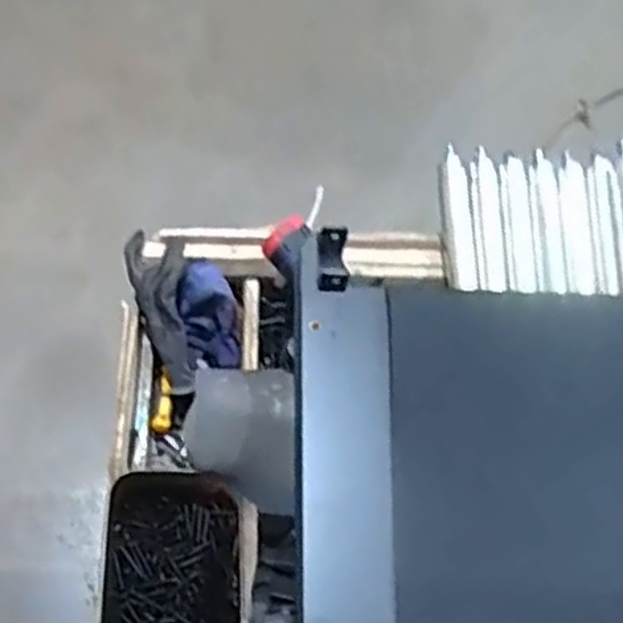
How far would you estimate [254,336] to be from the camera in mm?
894

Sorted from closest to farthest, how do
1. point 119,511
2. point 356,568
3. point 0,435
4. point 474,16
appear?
point 356,568 → point 119,511 → point 0,435 → point 474,16

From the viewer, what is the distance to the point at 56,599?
1.319m

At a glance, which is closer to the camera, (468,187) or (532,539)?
(532,539)

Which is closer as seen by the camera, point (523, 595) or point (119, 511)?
point (523, 595)

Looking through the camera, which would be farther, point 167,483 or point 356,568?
point 167,483

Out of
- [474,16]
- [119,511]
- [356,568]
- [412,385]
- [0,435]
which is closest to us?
[356,568]

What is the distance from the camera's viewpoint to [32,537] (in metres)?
1.364

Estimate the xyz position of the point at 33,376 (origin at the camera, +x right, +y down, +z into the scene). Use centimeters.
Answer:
(-53.1, 12.2, 156.0)

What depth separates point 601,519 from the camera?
1.761 feet

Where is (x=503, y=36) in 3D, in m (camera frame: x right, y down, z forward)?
(0.412, -0.596, 1.996)

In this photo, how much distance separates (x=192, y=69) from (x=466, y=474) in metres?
1.481

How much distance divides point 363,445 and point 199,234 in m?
0.472

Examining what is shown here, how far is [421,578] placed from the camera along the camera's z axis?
0.538 meters

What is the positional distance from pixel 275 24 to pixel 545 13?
0.609m

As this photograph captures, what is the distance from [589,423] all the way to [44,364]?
4.035ft

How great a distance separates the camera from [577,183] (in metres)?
0.993

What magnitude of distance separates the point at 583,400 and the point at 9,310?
4.558 feet

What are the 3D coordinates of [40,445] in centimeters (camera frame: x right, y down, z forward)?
(-48.7, 23.9, 145.6)

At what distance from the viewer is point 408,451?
1.810 feet

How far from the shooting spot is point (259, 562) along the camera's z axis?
740 millimetres

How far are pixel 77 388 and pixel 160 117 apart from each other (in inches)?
25.56

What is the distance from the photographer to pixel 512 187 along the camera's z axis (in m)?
0.985
